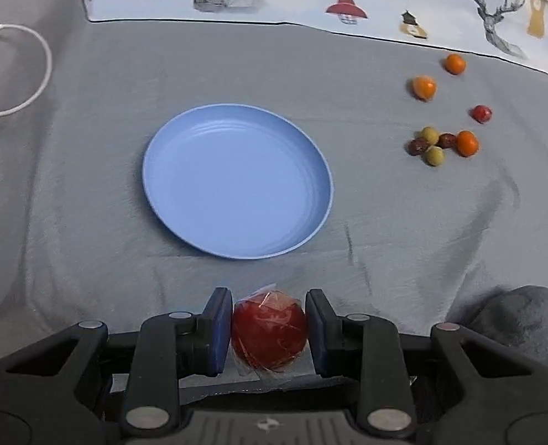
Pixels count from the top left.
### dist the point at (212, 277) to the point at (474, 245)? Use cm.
It comes to 31.1 cm.

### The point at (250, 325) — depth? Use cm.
14.2 cm, roughly.

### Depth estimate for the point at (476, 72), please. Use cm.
It's roughly 67.3 cm from the lens.

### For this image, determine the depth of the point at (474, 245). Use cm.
Approximately 45.8 cm.

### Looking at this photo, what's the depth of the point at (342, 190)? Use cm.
Depth: 46.6 cm.

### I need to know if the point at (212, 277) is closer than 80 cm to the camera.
Yep

